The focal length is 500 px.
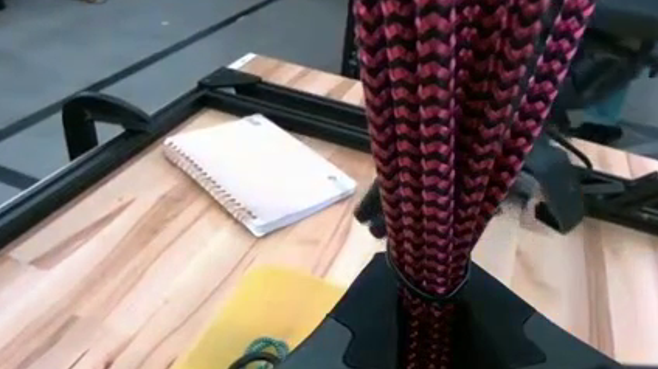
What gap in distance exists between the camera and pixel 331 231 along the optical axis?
18.90 inches

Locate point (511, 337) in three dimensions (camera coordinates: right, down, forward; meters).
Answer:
(0.025, 0.021, 0.066)

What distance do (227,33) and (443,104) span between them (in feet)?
10.97

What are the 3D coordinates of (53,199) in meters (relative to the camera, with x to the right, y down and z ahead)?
(-0.246, 0.013, 0.466)

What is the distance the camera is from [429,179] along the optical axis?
0.245 ft

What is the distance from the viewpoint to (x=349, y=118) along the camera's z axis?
64.0 centimetres

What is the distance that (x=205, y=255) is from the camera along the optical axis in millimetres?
440

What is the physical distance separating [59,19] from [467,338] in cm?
359.4

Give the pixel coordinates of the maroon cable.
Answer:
(461,90)

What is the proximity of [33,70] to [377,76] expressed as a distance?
2.92m

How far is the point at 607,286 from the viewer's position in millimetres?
453

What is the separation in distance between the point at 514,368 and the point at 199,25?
11.440ft

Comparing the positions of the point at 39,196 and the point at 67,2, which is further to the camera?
the point at 67,2

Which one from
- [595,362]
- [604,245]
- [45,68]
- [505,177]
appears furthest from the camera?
[45,68]

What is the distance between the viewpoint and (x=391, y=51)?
0.07 m

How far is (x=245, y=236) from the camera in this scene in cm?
46.6

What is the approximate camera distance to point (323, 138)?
0.61 metres

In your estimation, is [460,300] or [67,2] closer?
[460,300]
